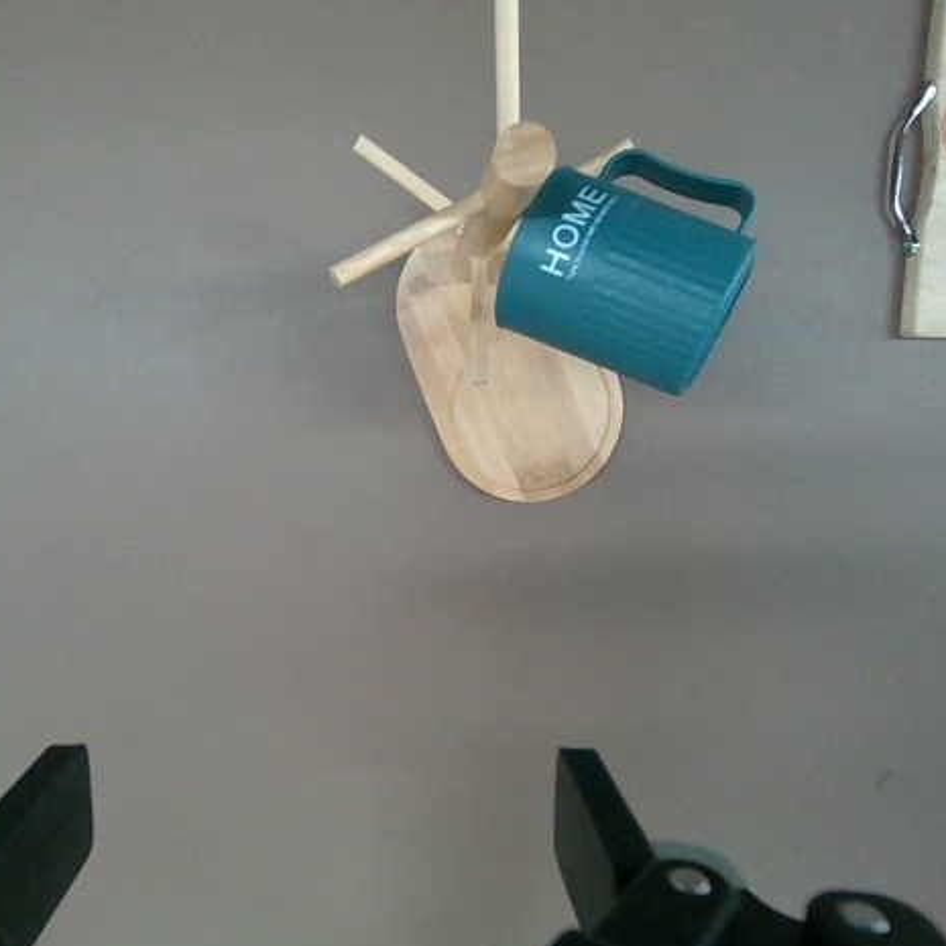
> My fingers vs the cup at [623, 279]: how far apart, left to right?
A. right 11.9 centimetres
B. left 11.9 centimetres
A.
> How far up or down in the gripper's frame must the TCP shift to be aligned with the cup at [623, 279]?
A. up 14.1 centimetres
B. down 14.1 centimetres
A.
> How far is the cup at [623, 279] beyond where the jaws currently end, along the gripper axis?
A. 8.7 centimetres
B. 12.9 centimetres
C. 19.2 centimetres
C.
